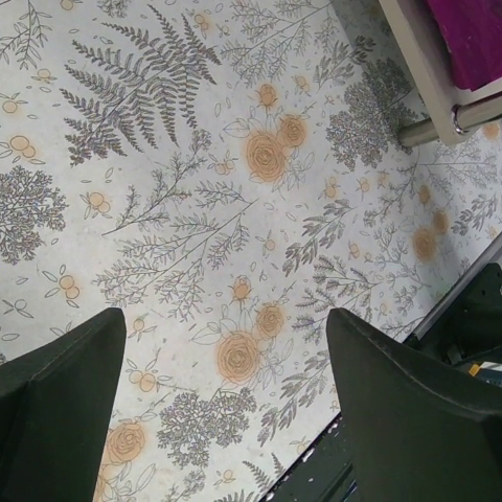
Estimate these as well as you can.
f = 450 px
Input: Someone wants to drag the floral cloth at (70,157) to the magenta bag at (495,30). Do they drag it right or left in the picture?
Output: right
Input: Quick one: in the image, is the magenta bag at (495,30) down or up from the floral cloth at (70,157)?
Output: up
